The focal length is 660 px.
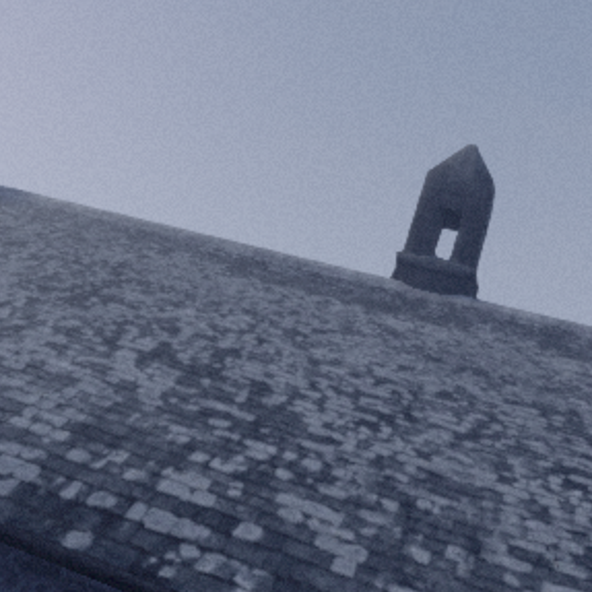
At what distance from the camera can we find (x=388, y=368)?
1205cm

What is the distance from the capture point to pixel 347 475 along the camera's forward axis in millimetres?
9325

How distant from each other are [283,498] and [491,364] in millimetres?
5550

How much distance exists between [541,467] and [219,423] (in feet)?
16.0

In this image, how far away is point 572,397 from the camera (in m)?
11.6

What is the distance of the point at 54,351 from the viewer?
1163 cm

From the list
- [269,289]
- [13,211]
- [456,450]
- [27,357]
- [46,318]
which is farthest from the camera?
[13,211]

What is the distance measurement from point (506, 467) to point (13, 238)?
475 inches

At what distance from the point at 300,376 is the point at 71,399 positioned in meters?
3.62

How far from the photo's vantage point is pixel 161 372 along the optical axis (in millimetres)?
11321

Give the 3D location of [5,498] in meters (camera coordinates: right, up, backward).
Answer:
(-3.51, -2.46, -8.67)

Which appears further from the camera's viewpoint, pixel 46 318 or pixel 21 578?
pixel 46 318

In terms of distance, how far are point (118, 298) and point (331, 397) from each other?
202 inches

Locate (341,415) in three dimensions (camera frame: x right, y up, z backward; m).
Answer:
(0.77, -1.90, -10.60)

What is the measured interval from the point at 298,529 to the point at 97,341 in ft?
18.0

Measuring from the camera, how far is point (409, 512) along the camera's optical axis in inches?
344

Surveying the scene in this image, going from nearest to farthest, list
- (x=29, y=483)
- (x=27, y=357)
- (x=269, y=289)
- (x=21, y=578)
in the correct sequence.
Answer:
(x=21, y=578)
(x=29, y=483)
(x=27, y=357)
(x=269, y=289)

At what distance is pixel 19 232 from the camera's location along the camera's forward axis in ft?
53.5

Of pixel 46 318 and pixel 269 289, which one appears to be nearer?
pixel 46 318

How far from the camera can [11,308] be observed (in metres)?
12.9

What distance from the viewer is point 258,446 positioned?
9.75 m

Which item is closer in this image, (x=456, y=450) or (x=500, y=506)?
(x=500, y=506)

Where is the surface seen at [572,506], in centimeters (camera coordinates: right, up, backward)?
(386, -292, -897)
